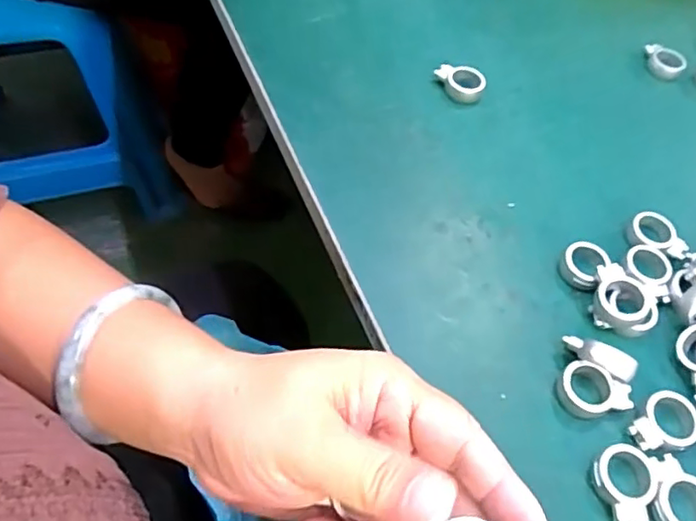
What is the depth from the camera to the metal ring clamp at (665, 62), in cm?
45.3
